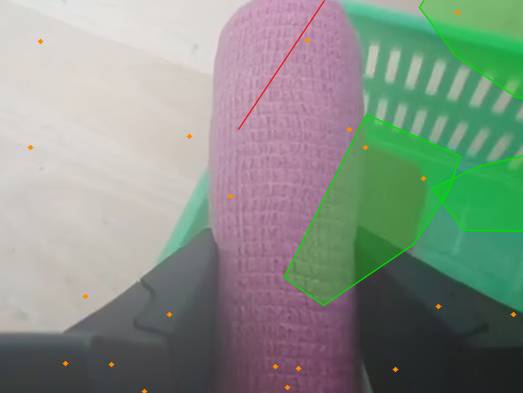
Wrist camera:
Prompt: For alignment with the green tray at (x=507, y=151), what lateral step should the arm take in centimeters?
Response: 8.3 cm to the right

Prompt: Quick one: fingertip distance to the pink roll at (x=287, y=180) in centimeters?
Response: 2.9 cm

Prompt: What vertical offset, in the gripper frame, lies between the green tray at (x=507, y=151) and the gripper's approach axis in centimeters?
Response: 0.8 cm up

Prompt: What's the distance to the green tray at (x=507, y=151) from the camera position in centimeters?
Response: 15.1 cm

